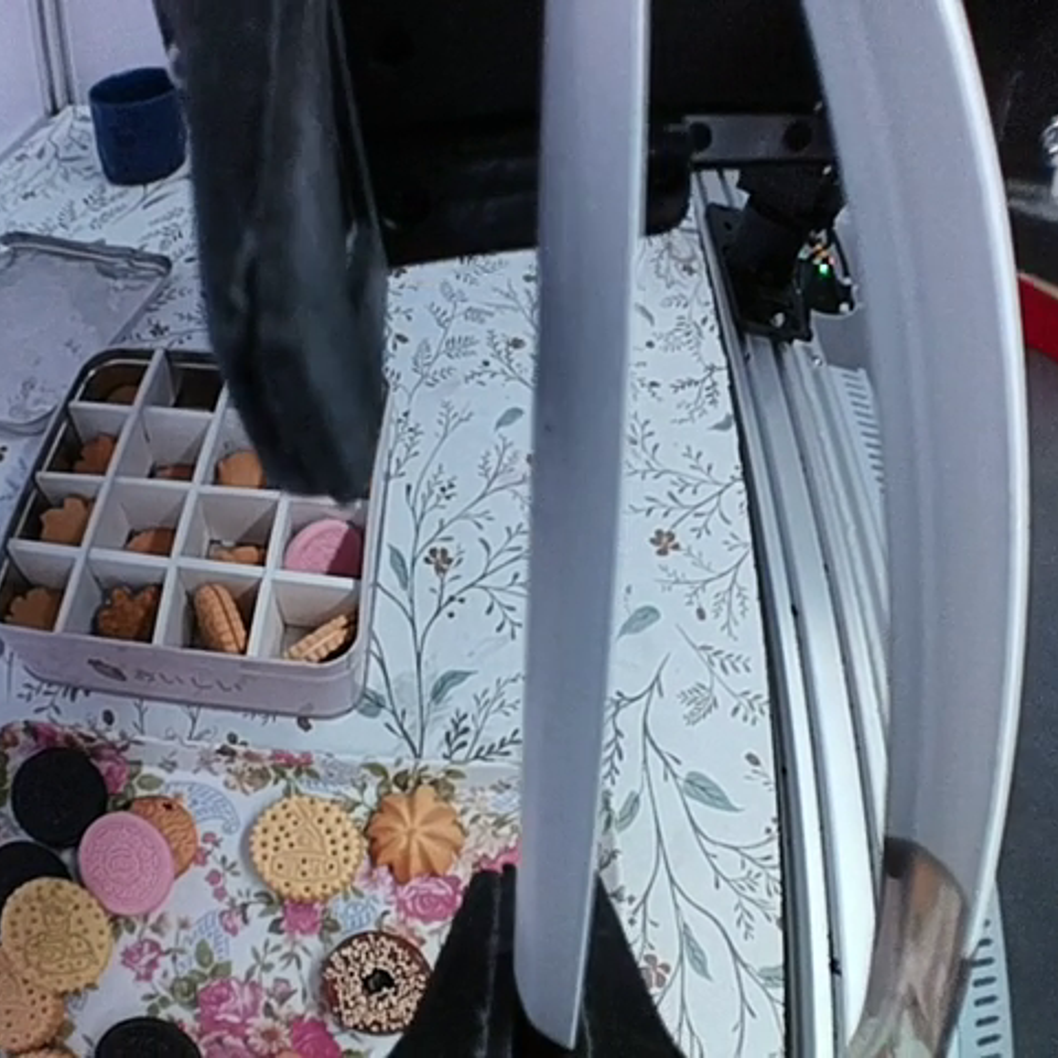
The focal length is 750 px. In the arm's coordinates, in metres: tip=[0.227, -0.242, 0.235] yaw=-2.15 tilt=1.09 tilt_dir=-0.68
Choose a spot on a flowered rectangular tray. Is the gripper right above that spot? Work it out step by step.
Flowered rectangular tray: at (223, 964)
Spot straight below the gripper: (433, 966)
Offset right in the picture ~ -0.088 m
Offset up in the picture ~ -0.010 m
Picture right, in the arm's axes = (cos(yaw), sin(yaw)) = (cos(-2.15), sin(-2.15)) = (-0.547, -0.837)
Picture up, in the arm's axes = (-sin(yaw), cos(yaw)) = (0.837, -0.547)
Move = offset right * picture right + offset up * picture up = -0.088 * (-0.547, -0.837) + (-0.010) * (0.837, -0.547) = (0.040, 0.079) m
Goal = tip + move = (0.227, -0.242) + (0.040, 0.079) = (0.267, -0.163) m
Distance to move = sqrt(0.040**2 + 0.079**2) = 0.089 m
Lined up (within 0.02 m)? 0.089 >= 0.02, so no
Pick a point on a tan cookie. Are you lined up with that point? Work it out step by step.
Tan cookie: at (307, 847)
Spot straight below the gripper: (433, 966)
Offset right in the picture ~ -0.056 m
Offset up in the picture ~ 0.046 m
Picture right, in the arm's axes = (cos(yaw), sin(yaw)) = (cos(-2.15), sin(-2.15)) = (-0.547, -0.837)
Picture up, in the arm's axes = (-sin(yaw), cos(yaw)) = (0.837, -0.547)
Move = offset right * picture right + offset up * picture up = -0.056 * (-0.547, -0.837) + 0.046 * (0.837, -0.547) = (0.069, 0.022) m
Goal = tip + move = (0.227, -0.242) + (0.069, 0.022) = (0.296, -0.220) m
Distance to move = sqrt(0.069**2 + 0.022**2) = 0.072 m
Lined up (within 0.02 m)? 0.072 >= 0.02, so no
